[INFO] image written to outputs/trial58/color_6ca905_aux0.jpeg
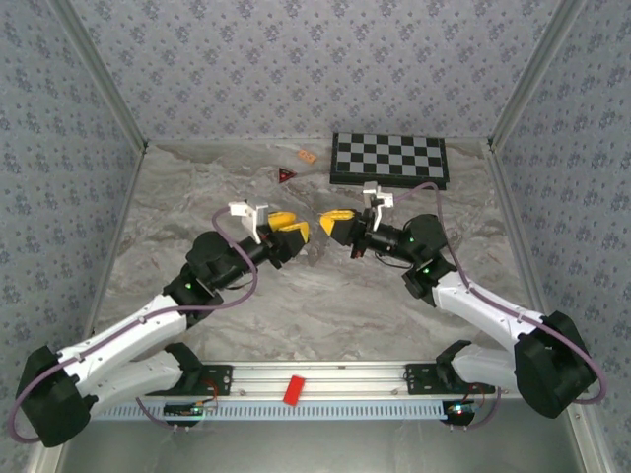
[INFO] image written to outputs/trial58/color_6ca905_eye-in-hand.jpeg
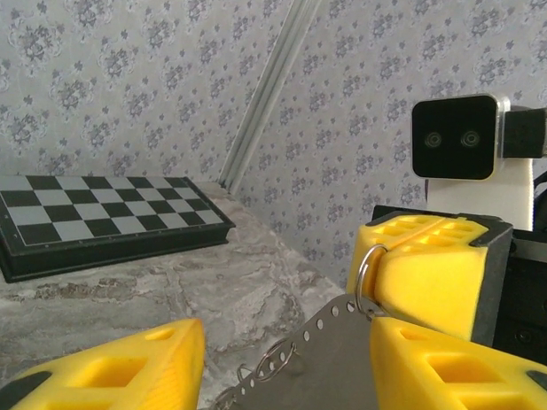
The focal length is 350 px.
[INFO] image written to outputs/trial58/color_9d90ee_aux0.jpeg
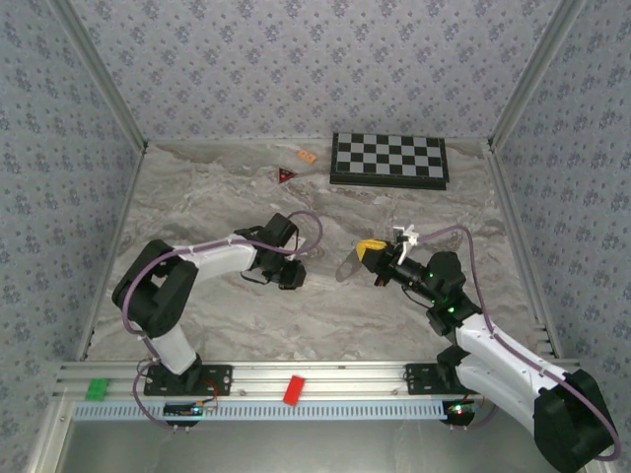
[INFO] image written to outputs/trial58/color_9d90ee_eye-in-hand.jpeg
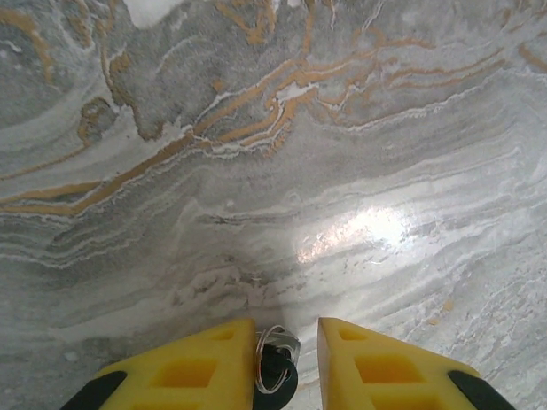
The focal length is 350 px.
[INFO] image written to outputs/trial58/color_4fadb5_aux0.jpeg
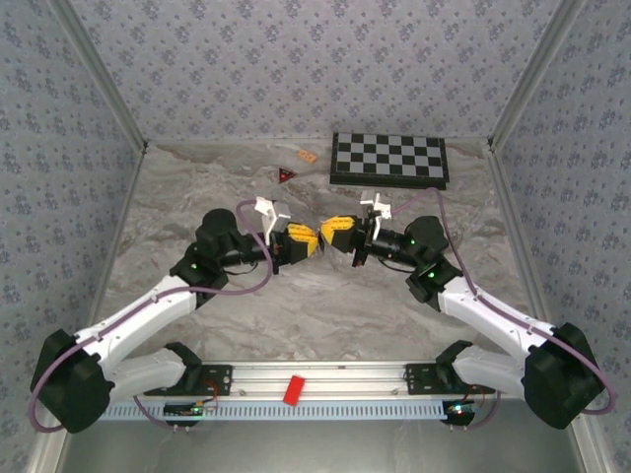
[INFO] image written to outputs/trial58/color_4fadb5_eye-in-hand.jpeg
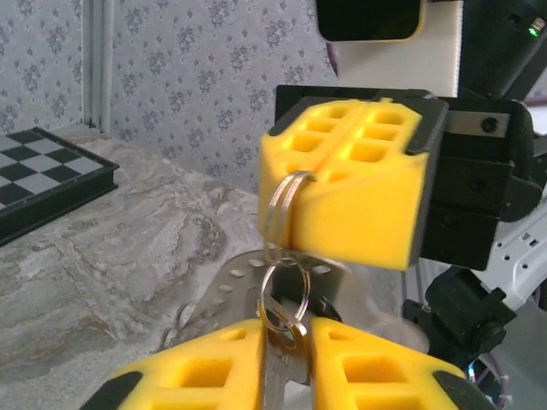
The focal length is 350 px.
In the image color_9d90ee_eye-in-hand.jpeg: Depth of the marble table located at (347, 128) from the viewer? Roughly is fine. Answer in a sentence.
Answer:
The marble table located at (347, 128) appears at a camera distance of 4 inches.
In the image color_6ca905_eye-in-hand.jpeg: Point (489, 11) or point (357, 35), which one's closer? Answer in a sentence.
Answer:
Looking at point (357, 35) and point (489, 11), the camera sits closer to point (489, 11).
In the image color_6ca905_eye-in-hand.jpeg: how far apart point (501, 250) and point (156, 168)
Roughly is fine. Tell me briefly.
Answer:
As the crow flies, point (501, 250) to point (156, 168) is 29 inches.
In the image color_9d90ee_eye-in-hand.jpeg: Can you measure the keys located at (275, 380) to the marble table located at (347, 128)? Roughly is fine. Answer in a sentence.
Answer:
The 3D distance between the keys located at (275, 380) and the marble table located at (347, 128) comes to 3 inches.
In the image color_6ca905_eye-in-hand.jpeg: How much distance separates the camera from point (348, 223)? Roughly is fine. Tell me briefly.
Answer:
The distance from the camera to point (348, 223) is 31 inches.
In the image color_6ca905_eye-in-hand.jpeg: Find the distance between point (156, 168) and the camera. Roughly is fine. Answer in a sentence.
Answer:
The estimated depth of point (156, 168) from the camera is 30 inches.
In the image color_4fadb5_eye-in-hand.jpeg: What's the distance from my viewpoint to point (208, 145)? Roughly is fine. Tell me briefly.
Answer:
Point (208, 145) is at a depth of 31 inches.
